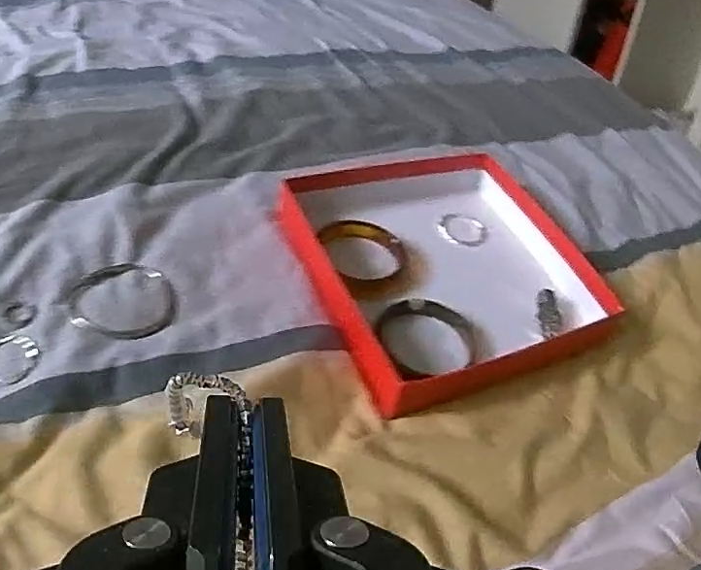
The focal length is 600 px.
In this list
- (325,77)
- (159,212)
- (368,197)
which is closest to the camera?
(159,212)

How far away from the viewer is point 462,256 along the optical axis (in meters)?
0.49

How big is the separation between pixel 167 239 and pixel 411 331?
19.5 centimetres

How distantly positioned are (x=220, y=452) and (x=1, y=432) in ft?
0.87

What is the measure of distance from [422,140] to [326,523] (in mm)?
567

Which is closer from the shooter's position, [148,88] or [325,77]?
[148,88]

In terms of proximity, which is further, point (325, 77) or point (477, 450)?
point (325, 77)

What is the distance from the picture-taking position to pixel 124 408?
1.062 feet

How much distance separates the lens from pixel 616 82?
1.63 m

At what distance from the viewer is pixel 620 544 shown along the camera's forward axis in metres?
0.32

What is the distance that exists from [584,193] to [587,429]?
30.2 centimetres

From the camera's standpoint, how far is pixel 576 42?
1.69 m

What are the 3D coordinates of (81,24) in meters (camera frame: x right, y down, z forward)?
(-0.379, -0.380, 0.745)

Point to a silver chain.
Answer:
(177, 401)

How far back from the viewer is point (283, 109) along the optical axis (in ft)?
2.03

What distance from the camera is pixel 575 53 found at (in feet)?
5.62

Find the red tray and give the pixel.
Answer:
[489, 306]

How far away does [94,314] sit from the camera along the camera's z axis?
1.211ft

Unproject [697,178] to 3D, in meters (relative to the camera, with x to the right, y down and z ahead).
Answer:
(0.464, -0.131, 0.687)
